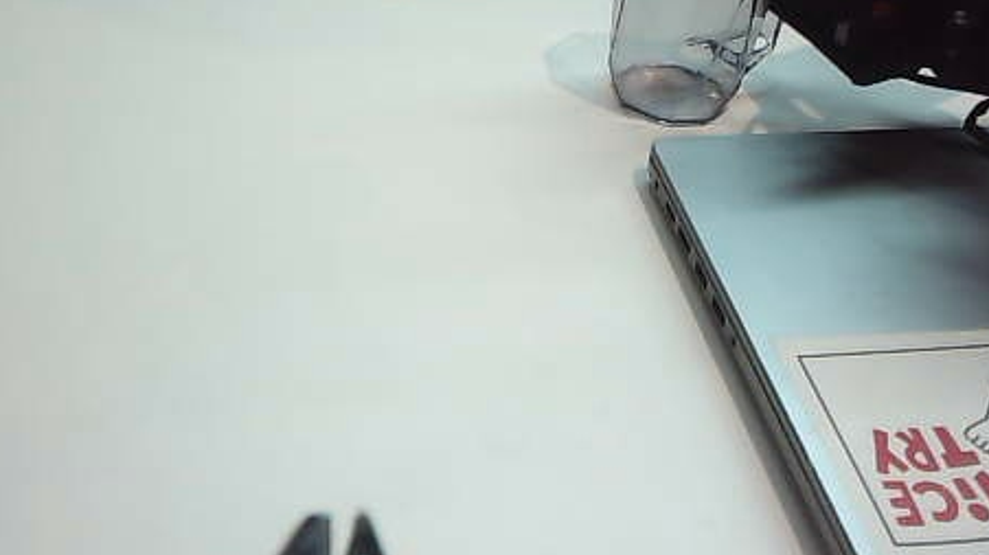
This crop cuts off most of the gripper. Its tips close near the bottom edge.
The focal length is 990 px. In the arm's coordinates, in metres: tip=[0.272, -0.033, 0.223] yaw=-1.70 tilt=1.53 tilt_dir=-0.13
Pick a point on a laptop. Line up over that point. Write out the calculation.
Laptop: at (900, 286)
Where the gripper would land: below the image
Error right in the image ≈ 0.192 m
Error up in the image ≈ 0.251 m
Image right, in the arm's axes = (cos(yaw), sin(yaw)) = (cos(-1.70), sin(-1.70)) = (-0.129, -0.992)
Image up, in the arm's axes = (-sin(yaw), cos(yaw)) = (0.992, -0.129)
Move = error right × image right + error up × image up = 0.192 × (-0.129, -0.992) + 0.251 × (0.992, -0.129) = (0.224, -0.223) m
New position = tip + move = (0.272, -0.033) + (0.224, -0.223) = (0.496, -0.256) m
Length of the move = √(0.224² + (-0.223)²) = 0.316 m
Already lined up (within 0.02 m)? 0.316 ≥ 0.02, so no
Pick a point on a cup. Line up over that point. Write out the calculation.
Cup: at (702, 9)
Where the gripper would land: below the image
Error right in the image ≈ 0.133 m
Error up in the image ≈ 0.380 m
Image right, in the arm's axes = (cos(yaw), sin(yaw)) = (cos(-1.70), sin(-1.70)) = (-0.129, -0.992)
Image up, in the arm's axes = (-sin(yaw), cos(yaw)) = (0.992, -0.129)
Move = error right × image right + error up × image up = 0.133 × (-0.129, -0.992) + 0.380 × (0.992, -0.129) = (0.360, -0.181) m
New position = tip + move = (0.272, -0.033) + (0.360, -0.181) = (0.632, -0.214) m
Length of the move = √(0.360² + (-0.181)²) = 0.403 m
Already lined up (within 0.02 m)? 0.403 ≥ 0.02, so no
